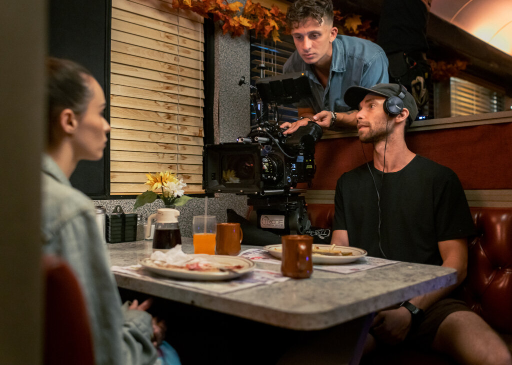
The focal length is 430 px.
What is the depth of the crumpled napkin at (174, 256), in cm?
123.1
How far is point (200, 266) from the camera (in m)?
1.162
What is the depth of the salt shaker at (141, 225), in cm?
223.6
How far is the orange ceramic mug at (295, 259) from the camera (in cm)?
112.6
